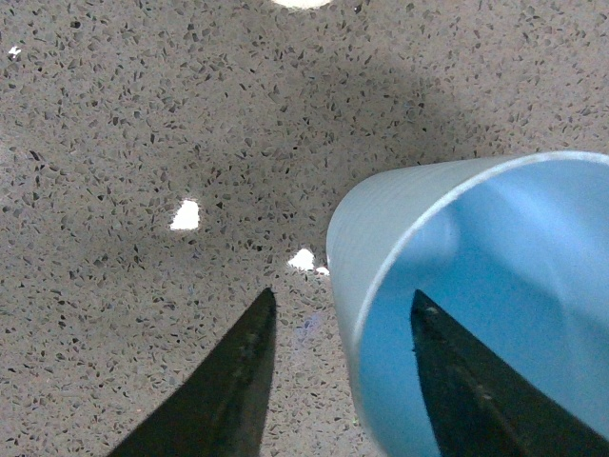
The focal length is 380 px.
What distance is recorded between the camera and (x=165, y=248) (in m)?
0.142

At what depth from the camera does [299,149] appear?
14.2 centimetres

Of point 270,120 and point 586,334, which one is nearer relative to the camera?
point 586,334

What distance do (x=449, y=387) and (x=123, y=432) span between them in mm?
140

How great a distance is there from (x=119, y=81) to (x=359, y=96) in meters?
0.084

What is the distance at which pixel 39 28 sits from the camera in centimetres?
12.2

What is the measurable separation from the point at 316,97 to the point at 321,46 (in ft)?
0.058

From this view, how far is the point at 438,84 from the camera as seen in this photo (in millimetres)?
145

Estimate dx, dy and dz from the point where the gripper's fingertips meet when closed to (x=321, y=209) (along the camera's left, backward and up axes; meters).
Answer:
(0.002, -0.047, 0.031)

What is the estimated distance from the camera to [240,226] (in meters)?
0.145

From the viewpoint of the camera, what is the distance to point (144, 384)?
0.152 m

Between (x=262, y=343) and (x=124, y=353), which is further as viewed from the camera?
(x=124, y=353)

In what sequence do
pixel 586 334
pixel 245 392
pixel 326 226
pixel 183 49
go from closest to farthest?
pixel 245 392
pixel 586 334
pixel 183 49
pixel 326 226

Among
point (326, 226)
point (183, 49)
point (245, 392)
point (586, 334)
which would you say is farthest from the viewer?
point (326, 226)

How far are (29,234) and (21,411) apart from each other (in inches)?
2.82

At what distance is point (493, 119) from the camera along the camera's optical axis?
15.1 centimetres

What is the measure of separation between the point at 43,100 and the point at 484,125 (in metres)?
0.162

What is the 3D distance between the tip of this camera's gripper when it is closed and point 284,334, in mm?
62

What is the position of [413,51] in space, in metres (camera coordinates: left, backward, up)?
(-0.041, -0.141, 0.068)

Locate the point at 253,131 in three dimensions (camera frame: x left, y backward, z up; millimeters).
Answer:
(18, -138, 37)

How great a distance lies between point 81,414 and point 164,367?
0.124 feet

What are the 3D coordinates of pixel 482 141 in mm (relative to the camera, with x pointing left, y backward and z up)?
(-72, -153, 37)

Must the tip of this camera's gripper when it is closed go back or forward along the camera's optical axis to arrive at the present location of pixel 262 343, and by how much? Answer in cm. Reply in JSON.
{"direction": "back", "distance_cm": 2.1}

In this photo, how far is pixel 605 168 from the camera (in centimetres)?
7.2

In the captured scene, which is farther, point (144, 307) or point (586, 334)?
point (144, 307)

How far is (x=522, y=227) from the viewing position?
118 mm

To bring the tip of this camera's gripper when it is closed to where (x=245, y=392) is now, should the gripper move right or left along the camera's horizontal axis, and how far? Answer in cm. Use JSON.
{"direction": "left", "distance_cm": 2.0}
